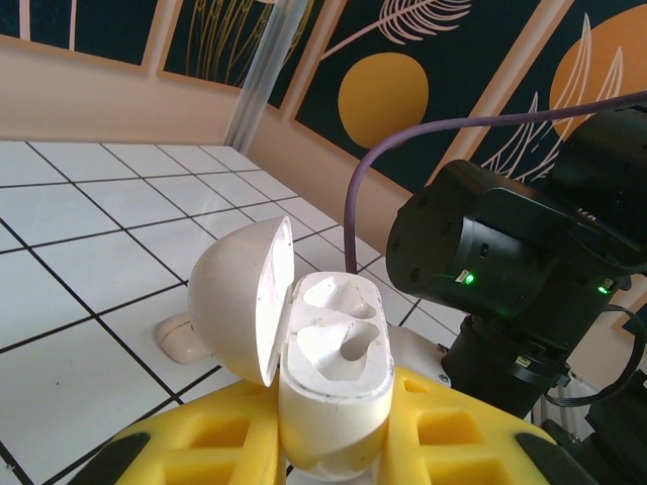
> Can you tell me whether the spot at pixel (306, 426) or the spot at pixel (155, 76) is closer to the camera?
(1) the spot at pixel (155, 76)
(2) the spot at pixel (306, 426)
2
> Compared to the spot at pixel (615, 279), how much farther from the lens is the spot at pixel (120, 219)?
(1) 1 inch
(2) 2 inches
(3) 5 inches
(4) 10 inches
4
> Estimate the real-world distance between the spot at pixel (615, 279) and the spot at pixel (306, 426).
(1) 8 inches
(2) 13 inches
1
> Give me the range from the camera to the spot at pixel (575, 328).
(1) 8 inches
(2) 4 inches
1
> what is distance between the spot at pixel (575, 328) and the spot at pixel (403, 152)
(1) 23 inches
(2) 41 inches
(3) 74 inches
(4) 133 inches
1
